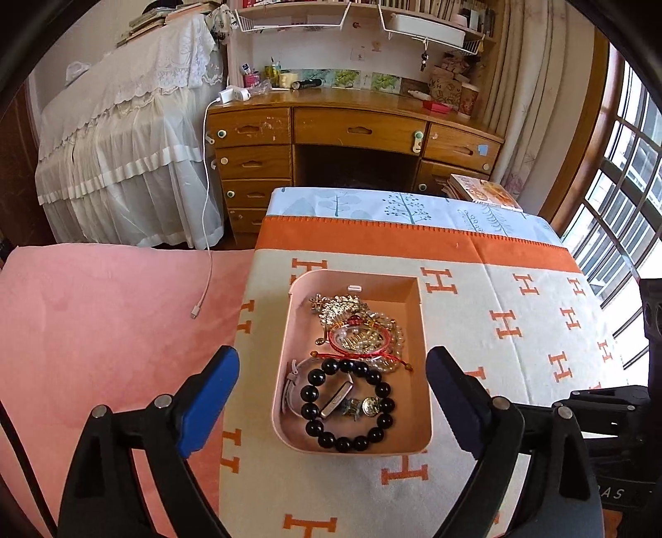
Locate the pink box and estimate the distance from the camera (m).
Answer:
(355, 447), 0.184 m

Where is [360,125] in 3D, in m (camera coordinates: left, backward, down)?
(-0.114, -0.795, -0.563)

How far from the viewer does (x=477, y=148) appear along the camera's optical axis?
78.8cm

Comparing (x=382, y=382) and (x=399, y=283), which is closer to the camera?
(x=382, y=382)

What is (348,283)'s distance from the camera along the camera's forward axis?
0.275 meters

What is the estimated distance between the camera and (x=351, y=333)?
0.256 metres

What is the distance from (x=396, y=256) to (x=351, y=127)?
0.697 metres

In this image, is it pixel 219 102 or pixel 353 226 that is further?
pixel 219 102

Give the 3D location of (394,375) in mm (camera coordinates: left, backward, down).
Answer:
(-65, -240, 96)

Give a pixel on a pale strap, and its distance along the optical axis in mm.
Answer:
(289,382), 215 mm

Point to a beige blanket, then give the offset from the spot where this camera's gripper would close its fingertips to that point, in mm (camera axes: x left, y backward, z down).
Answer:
(516,360), offset (-237, -116, 65)

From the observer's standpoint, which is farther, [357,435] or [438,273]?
[438,273]

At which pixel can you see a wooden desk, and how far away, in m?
(352, 137), 0.834 m

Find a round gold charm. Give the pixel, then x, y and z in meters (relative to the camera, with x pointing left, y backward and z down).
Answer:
[370,406], at (-0.038, -0.214, 0.116)

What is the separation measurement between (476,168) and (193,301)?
108.9 cm

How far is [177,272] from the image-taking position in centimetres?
48.0

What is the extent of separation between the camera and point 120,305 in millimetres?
414

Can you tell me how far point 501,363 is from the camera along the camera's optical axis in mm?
245

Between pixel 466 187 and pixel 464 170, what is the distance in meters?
0.243

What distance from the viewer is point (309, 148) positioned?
99.8 cm

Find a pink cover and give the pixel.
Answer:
(103, 331)

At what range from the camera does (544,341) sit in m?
0.261

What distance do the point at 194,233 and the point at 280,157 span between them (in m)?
0.537
